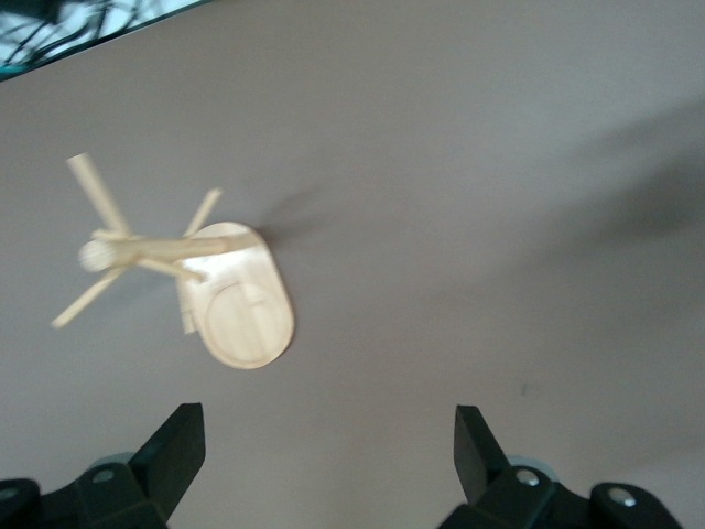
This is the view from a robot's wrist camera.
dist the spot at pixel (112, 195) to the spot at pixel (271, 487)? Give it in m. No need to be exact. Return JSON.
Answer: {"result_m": 0.51}
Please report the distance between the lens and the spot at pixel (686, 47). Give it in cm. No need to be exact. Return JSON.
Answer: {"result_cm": 59}
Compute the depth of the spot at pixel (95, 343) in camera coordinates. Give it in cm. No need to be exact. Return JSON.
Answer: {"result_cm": 65}
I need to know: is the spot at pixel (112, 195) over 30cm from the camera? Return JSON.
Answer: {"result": true}
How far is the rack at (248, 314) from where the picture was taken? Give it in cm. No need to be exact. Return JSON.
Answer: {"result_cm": 63}
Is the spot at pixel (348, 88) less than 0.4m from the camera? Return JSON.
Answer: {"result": false}
